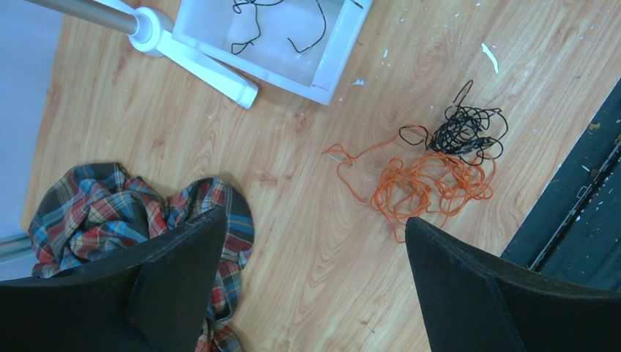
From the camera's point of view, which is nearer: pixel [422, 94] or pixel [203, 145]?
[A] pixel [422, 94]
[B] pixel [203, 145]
A
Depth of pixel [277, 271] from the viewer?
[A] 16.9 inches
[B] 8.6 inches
A
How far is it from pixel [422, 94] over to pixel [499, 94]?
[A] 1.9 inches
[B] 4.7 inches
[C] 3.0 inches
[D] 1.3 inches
C
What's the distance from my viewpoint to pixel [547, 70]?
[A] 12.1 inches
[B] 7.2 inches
A
